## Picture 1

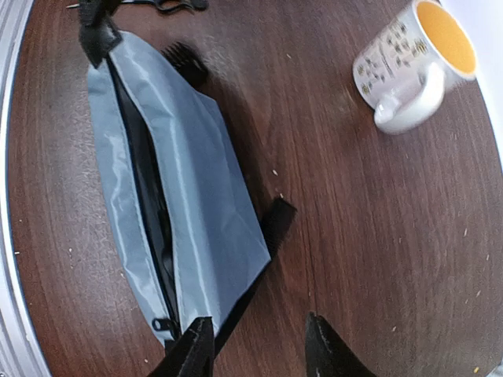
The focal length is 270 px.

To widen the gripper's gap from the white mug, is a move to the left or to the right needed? left
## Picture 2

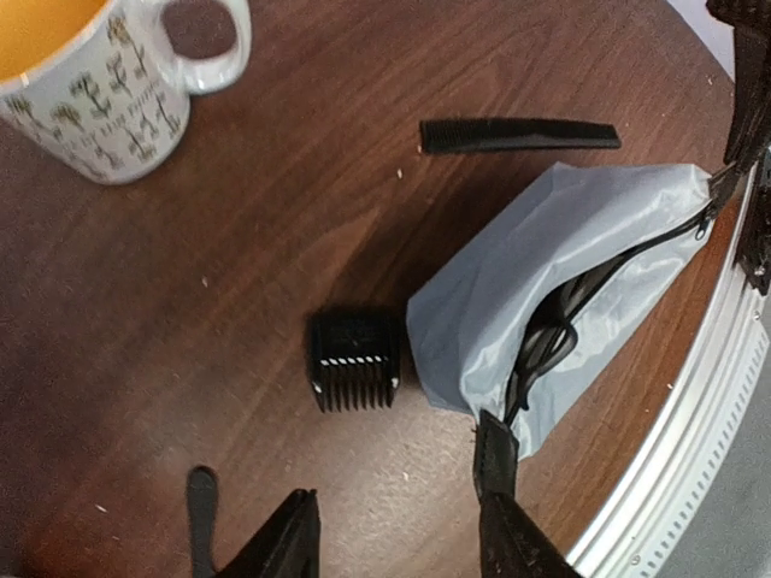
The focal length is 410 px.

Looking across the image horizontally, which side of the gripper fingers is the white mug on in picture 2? left
